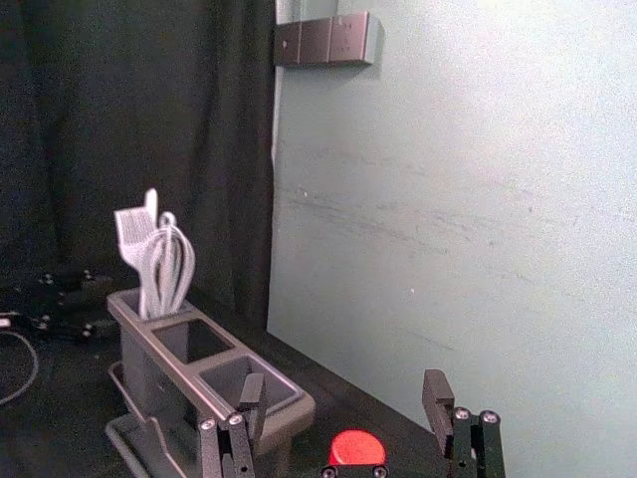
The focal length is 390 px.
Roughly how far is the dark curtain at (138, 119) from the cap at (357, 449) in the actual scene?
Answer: Close to 83.8 cm.
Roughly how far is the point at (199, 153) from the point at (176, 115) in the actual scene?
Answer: Close to 10.1 cm.
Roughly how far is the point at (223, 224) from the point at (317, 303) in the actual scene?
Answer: Close to 31.7 cm.
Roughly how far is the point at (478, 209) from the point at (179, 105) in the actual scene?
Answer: Close to 67.0 cm.
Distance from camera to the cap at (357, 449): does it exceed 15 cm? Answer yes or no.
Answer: yes
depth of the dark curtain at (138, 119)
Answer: Its depth is about 84.1 cm.
